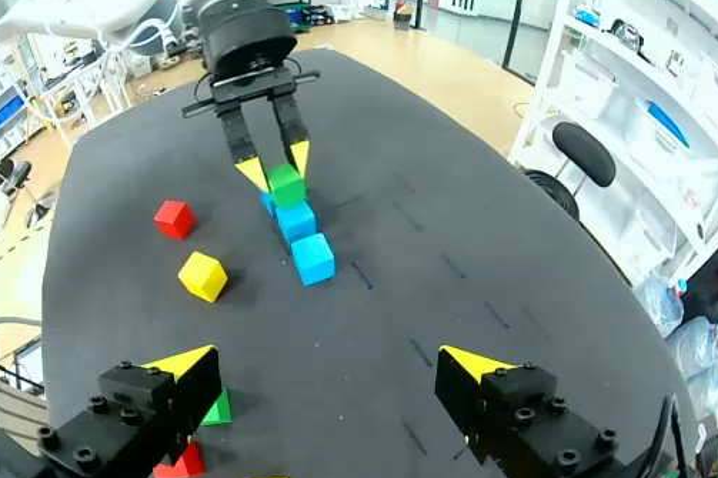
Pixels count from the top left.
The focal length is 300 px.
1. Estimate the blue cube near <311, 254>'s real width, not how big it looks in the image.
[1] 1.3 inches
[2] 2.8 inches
1
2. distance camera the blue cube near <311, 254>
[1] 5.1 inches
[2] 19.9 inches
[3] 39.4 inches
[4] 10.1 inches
4
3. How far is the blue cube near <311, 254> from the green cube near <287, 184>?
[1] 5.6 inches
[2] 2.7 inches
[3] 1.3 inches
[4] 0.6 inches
2
